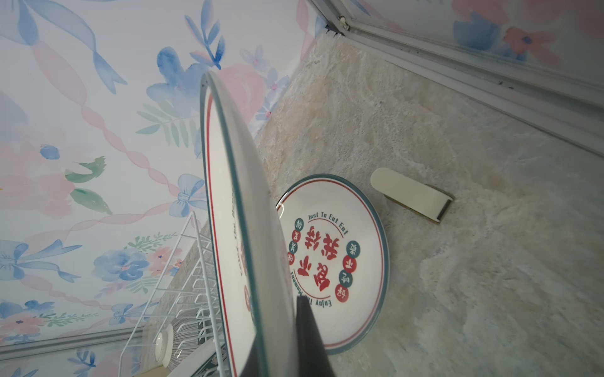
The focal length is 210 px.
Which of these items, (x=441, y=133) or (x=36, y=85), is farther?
(x=36, y=85)

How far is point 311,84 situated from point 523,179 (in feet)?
1.025

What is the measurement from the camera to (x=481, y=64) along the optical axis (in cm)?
22.7

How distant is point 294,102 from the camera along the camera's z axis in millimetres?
411

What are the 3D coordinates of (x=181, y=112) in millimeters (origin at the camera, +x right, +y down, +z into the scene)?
(-215, -145, 434)

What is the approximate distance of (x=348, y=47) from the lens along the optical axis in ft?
1.093

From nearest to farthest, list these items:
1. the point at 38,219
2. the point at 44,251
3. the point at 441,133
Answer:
the point at 441,133, the point at 38,219, the point at 44,251

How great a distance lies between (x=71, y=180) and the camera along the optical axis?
1.439 ft

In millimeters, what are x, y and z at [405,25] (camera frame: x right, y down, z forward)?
(165, -211, 292)

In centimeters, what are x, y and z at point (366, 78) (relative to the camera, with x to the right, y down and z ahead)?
(11.2, -14.5, 29.6)

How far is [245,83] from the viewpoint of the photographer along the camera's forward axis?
0.442 m

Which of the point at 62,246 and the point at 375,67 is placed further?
the point at 62,246

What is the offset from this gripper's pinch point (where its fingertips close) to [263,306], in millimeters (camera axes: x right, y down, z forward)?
(-6, -16, -29)

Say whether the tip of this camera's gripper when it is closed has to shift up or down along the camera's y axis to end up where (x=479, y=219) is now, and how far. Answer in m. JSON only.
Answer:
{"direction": "up", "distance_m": 0.026}

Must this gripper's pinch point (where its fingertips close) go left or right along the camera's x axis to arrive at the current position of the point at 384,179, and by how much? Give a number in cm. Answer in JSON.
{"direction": "right", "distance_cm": 9.5}

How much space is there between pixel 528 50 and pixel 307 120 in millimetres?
256

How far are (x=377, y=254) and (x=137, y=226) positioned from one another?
60.2cm

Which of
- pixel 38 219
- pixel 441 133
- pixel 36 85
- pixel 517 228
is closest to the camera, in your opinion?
pixel 517 228

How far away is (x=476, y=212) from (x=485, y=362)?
0.104 metres

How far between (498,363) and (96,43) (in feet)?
1.916

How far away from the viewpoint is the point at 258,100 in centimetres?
47.4

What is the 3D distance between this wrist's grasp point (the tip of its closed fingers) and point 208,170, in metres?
0.136

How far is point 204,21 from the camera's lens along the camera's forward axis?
35.8 centimetres

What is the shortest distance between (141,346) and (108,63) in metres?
0.978

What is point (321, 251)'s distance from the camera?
27.9 cm

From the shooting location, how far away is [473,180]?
0.184 meters

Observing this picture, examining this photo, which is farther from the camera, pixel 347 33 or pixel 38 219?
pixel 38 219
